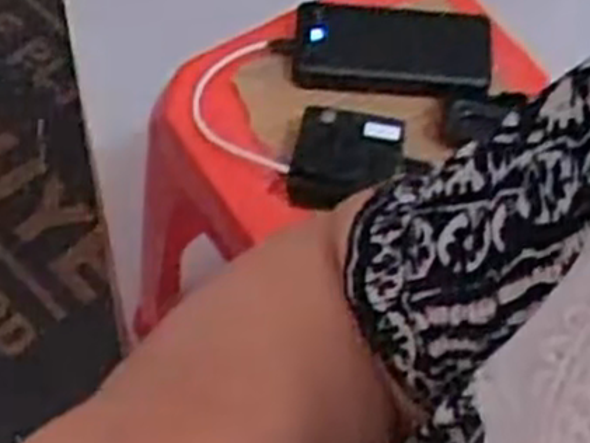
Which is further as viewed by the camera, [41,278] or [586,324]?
[41,278]

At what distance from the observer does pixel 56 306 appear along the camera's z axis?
407mm

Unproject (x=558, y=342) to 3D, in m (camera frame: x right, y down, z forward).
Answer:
(0.065, 0.030, 0.269)

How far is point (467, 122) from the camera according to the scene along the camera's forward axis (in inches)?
33.37

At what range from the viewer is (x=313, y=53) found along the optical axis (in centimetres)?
86.9

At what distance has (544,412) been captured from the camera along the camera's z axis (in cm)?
26.7

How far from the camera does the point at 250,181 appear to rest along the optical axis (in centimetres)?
84.9

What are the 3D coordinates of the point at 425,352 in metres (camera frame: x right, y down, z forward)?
(0.040, 0.040, 0.338)

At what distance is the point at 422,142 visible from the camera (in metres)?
0.853

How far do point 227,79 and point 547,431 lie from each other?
64.3 centimetres

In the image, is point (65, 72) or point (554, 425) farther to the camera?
point (65, 72)

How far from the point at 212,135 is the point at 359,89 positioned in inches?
4.80

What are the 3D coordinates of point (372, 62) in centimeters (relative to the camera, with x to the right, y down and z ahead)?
(6.1, -12.6, 86.8)

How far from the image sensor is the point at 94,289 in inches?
16.07

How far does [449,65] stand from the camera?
865 millimetres

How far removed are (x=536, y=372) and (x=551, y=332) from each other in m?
0.011

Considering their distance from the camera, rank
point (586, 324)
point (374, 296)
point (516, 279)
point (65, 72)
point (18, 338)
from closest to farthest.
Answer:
point (586, 324) < point (516, 279) < point (374, 296) < point (18, 338) < point (65, 72)

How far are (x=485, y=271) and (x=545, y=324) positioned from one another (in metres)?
0.042

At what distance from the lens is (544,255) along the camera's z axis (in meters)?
0.293

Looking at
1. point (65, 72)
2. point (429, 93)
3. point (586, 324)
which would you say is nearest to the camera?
point (586, 324)

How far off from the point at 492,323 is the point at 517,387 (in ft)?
0.106

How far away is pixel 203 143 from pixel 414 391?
0.542 metres

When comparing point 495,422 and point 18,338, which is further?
point 18,338
